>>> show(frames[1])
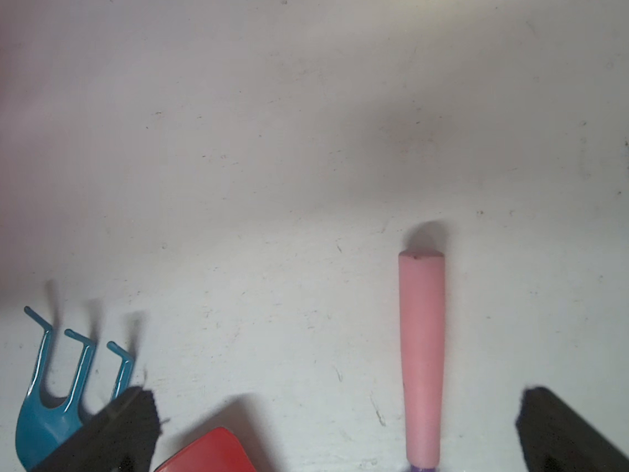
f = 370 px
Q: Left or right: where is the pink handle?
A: right
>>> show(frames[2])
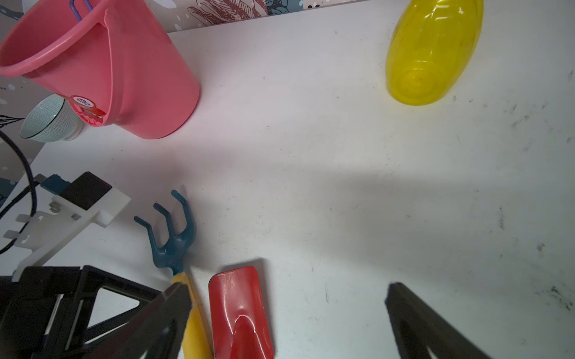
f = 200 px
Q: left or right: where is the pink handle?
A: left
